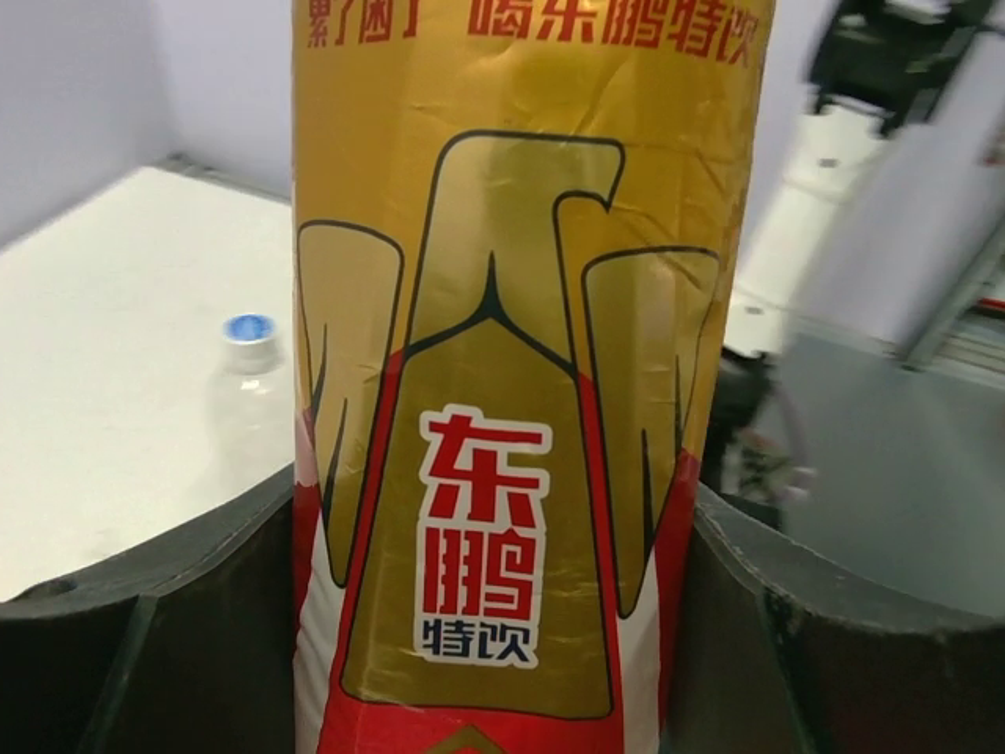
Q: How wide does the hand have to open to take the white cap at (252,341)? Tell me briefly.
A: Maybe 29 millimetres.
